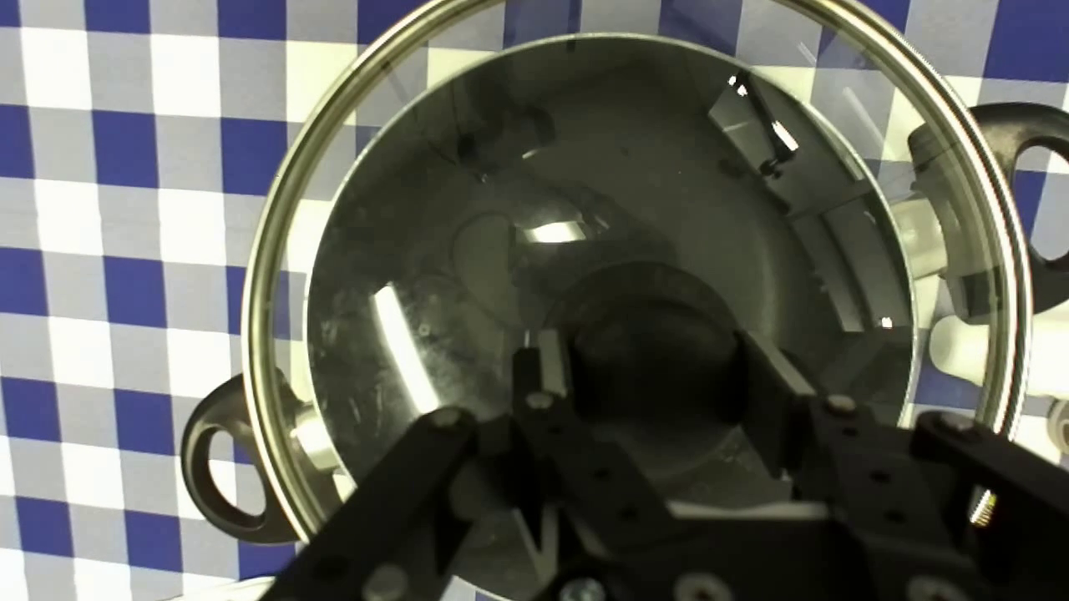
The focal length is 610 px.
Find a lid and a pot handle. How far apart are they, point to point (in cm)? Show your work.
Lid: pixel (644, 180), depth ≈ 19.7 cm
Pot handle: pixel (220, 414), depth ≈ 27.5 cm
Offset in the image plane ≈ 19.7 cm
Depth offset = 27.5 - 19.7 = 7.8 cm
Straight-line distance = sqrt(offset in the image plane^2 + depth offset^2) = sqrt(19.7^2 + 7.8^2) = 21.2 cm
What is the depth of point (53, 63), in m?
0.357
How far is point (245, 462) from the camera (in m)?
0.402
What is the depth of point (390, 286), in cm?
20.3
